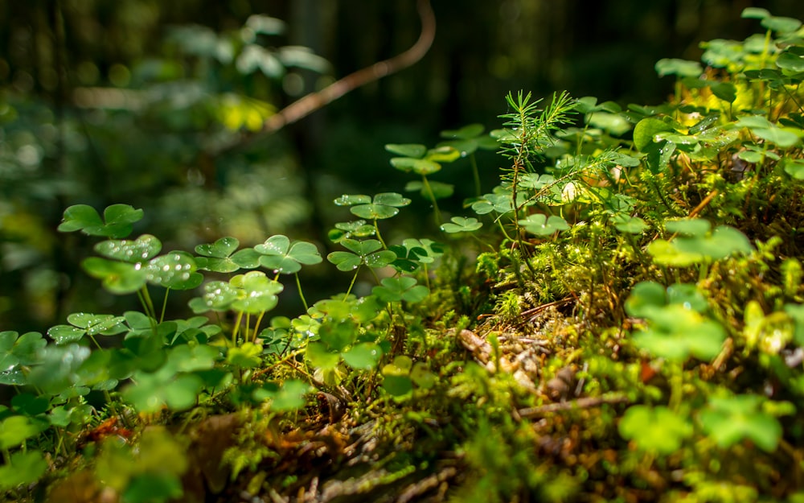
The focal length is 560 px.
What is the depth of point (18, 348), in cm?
22.7
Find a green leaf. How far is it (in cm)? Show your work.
Pixel: (95, 223)
Edges: (62, 220), (141, 219)
Apparent size = √((141 - 62)² + (220 - 219)²) = 79 px
True size ≈ 3.1 cm
Depth = focal length · true size / apparent size = 560 · 3.1 / 79 = 22.0 cm
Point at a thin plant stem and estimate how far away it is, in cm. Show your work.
Pixel: (433, 199)
Edges: (423, 175), (440, 224)
Apparent size = √((440 - 423)² + (224 - 175)²) = 52 px
True size ≈ 2.6 cm
Depth = focal length · true size / apparent size = 560 · 2.6 / 52 = 28.0 cm
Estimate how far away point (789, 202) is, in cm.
22.2
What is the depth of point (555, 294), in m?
0.229
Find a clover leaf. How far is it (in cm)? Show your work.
Pixel: (145, 272)
Edges: (88, 272), (198, 274)
Apparent size = √((198 - 88)² + (274 - 272)²) = 110 px
True size ≈ 3.9 cm
Depth = focal length · true size / apparent size = 560 · 3.9 / 110 = 19.9 cm
